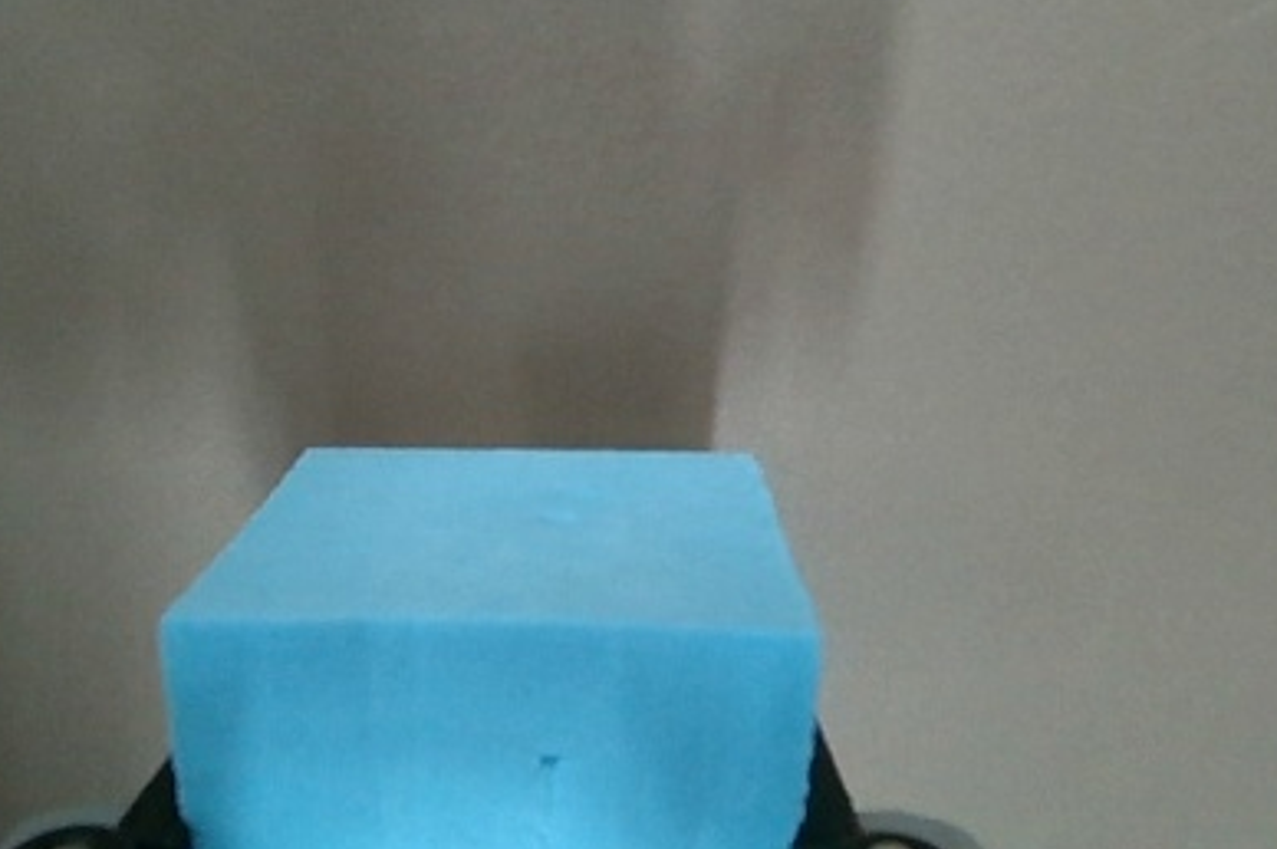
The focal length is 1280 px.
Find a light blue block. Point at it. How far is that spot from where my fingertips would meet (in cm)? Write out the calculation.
Where the fingertips would meet: pixel (513, 785), depth ≈ 16.4 cm
Light blue block: pixel (492, 692), depth ≈ 11.5 cm
Forward = object depth - fingertip depth = 11.5 - 16.4 = -4.9 cm
Right of the fingertips ≈ 0.1 cm
Down from the fingertips ≈ -2.7 cm
Distance = sqrt(forward^2 + right^2 + down^2) = sqrt((-4.9)^2 + 0.1^2 + (-2.7)^2) = 5.6 cm
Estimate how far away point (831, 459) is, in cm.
20.2
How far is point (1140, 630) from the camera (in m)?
0.215
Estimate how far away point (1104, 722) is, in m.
0.220
